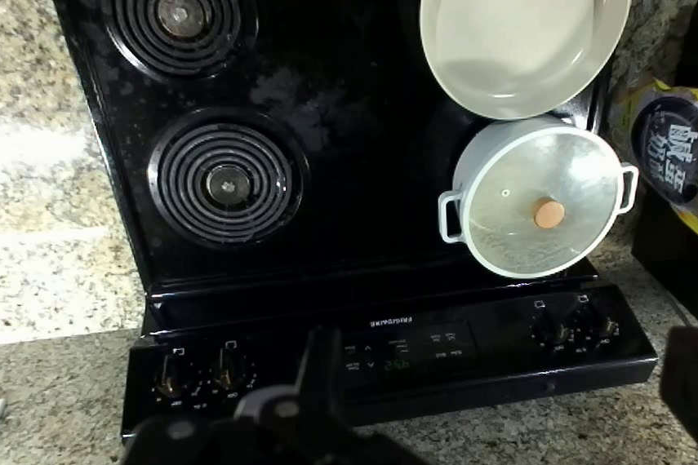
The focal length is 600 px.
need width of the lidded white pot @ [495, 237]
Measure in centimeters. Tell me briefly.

Edge to edge, the lidded white pot @ [495, 237] spans 24.3 centimeters.

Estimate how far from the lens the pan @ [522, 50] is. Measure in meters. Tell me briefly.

Seen from the camera, the pan @ [522, 50] lies at a depth of 0.822 meters.

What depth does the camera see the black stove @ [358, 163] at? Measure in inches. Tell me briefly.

The estimated depth of the black stove @ [358, 163] from the camera is 34.6 inches.

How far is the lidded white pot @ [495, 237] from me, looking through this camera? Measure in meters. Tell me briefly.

From the lens, the lidded white pot @ [495, 237] is about 0.876 meters away.

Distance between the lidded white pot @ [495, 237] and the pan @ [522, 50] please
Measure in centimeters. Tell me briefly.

The straight-line distance between the lidded white pot @ [495, 237] and the pan @ [522, 50] is 26.0 centimeters.

